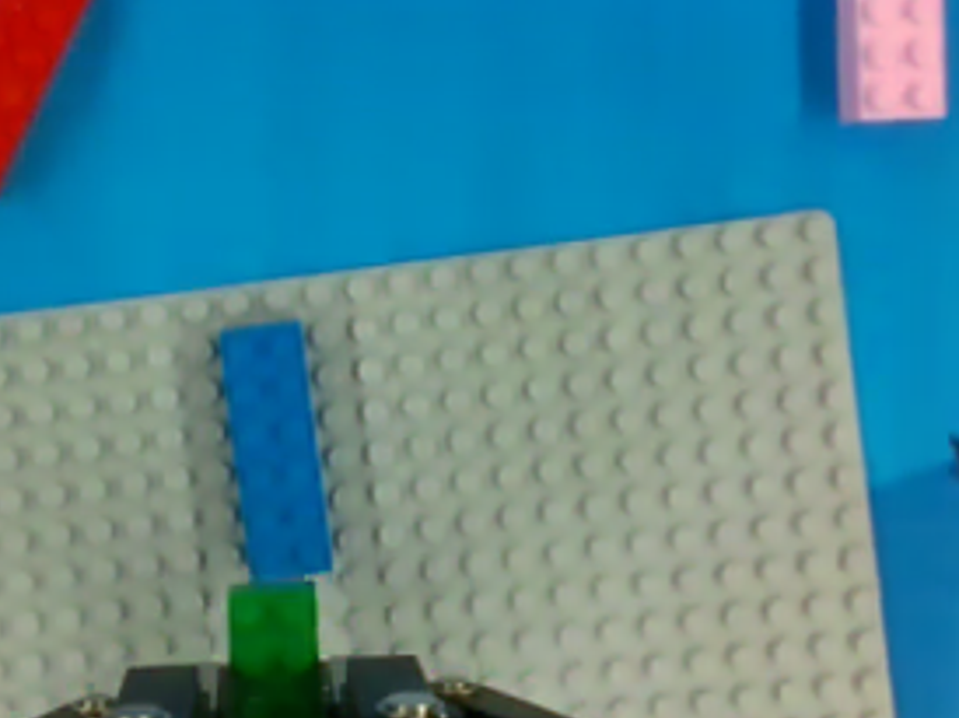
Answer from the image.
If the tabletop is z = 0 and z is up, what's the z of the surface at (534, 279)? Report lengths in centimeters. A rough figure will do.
0 centimetres
